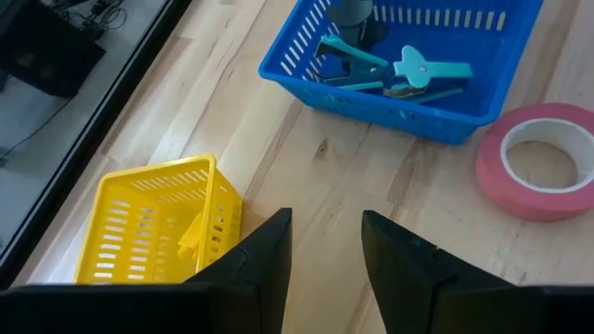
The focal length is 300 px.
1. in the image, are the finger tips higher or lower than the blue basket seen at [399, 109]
In the image, the finger tips appear lower than the blue basket seen at [399, 109].
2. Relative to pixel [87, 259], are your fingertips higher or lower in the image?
The fingertips are higher in the image.
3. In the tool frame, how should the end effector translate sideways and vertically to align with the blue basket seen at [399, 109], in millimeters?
To line the gripper up with the blue basket seen at [399, 109] in its own frame, it should move 47 mm to the right and 29 mm up.
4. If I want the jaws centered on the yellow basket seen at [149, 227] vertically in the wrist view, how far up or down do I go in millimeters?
On the wrist cam picture, the yellow basket seen at [149, 227] is away from where the fingers aim, vertically, by 83 mm down.
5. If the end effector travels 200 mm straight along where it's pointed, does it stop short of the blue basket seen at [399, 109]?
No.
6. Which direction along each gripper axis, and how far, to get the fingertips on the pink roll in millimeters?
Seen from the gripper's frame, the fingertips reach the pink roll by moving 135 mm to the right, 1 mm up and 77 mm forward.
